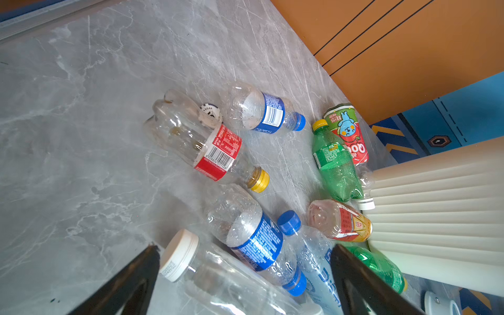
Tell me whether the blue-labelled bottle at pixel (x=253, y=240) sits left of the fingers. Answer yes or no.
No

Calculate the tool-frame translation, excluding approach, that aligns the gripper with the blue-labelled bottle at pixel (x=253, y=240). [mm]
Shift 10 mm to the right and 77 mm down.

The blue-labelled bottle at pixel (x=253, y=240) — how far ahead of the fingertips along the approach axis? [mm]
Something like 72 mm.

